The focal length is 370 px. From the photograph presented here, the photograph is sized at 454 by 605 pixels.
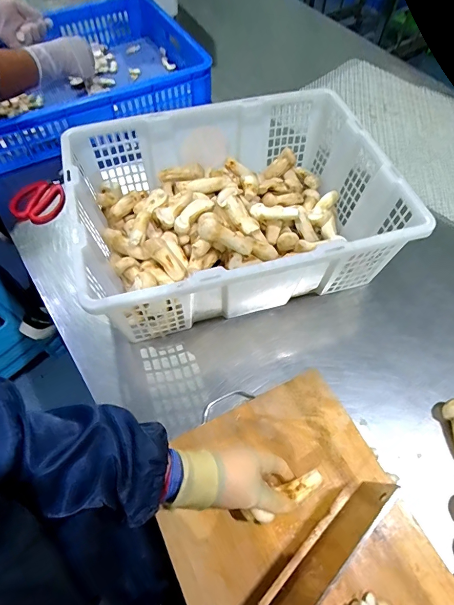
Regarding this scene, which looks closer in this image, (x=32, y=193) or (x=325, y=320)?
(x=325, y=320)

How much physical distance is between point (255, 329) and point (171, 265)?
165 millimetres

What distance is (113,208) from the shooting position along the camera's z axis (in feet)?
1.999

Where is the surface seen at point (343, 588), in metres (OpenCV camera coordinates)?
(0.127, 0.314, 0.407)

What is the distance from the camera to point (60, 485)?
1.074 feet

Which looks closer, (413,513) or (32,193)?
(413,513)

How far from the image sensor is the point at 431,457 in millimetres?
497

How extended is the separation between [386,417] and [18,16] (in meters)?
1.060

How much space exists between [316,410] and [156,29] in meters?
0.953

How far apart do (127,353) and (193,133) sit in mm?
383

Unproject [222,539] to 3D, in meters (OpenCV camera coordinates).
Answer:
(-0.005, 0.276, 0.432)

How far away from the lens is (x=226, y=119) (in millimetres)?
637

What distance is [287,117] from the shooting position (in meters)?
0.670

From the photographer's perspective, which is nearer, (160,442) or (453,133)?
(160,442)

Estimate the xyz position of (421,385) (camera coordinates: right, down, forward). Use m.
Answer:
(0.287, 0.123, 0.547)

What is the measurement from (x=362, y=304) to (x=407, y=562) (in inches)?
13.84

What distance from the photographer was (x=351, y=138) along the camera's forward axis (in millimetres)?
608

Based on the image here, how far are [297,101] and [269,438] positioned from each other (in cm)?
56.0

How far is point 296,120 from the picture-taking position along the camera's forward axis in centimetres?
67.5

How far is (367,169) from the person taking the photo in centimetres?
59.5

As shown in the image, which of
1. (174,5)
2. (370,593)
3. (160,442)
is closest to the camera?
(160,442)

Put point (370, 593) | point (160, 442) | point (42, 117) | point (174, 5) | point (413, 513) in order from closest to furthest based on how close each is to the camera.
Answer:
point (160, 442)
point (370, 593)
point (413, 513)
point (42, 117)
point (174, 5)

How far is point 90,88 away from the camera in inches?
33.74
